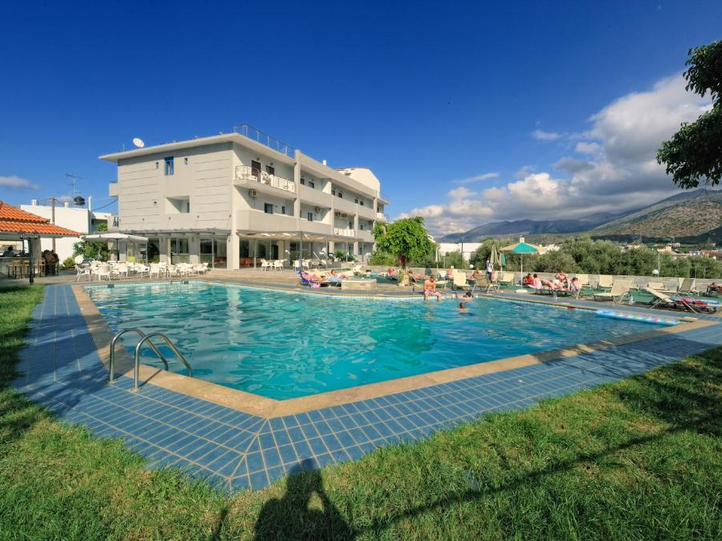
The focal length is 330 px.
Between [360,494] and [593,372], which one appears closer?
[360,494]

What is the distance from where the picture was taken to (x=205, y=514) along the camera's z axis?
2.16 m

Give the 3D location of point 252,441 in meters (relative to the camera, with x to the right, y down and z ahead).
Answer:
(-0.96, 1.52, 3.02)

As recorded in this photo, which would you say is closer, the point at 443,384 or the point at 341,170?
the point at 443,384

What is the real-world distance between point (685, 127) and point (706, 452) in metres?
3.90

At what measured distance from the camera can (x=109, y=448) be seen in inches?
113

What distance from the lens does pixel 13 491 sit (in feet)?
7.59

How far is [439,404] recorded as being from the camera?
12.4ft

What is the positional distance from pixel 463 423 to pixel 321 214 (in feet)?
108

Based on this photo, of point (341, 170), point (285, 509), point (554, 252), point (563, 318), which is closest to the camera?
point (285, 509)

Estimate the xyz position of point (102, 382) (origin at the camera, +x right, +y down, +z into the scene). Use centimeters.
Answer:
(-333, 145, 443)

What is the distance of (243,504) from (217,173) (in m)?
25.2

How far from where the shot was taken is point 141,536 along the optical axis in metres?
1.99

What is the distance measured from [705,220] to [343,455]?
254ft

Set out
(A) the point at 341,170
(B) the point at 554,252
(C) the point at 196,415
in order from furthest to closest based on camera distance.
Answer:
(A) the point at 341,170
(B) the point at 554,252
(C) the point at 196,415

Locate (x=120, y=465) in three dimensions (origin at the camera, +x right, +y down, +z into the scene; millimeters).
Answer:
(-1836, 1496, 2622)

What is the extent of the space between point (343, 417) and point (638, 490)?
242cm

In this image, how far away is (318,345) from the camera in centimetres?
784

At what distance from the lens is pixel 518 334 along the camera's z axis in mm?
8969

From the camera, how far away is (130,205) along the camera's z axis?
27.8 meters

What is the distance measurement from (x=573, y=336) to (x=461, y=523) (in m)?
8.22

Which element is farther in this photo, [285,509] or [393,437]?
[393,437]

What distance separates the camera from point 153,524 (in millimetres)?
2062
